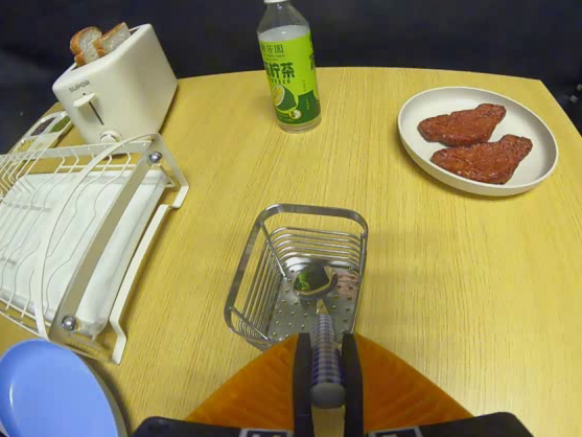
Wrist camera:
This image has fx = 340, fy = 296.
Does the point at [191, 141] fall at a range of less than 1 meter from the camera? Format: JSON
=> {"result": true}
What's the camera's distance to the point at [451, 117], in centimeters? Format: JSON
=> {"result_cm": 37.8}
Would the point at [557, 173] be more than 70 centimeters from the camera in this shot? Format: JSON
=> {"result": false}
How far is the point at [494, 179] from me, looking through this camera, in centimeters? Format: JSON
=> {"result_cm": 31.2}
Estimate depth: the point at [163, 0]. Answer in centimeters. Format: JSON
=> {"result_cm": 50.9}
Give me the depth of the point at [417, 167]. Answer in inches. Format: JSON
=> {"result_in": 14.1}
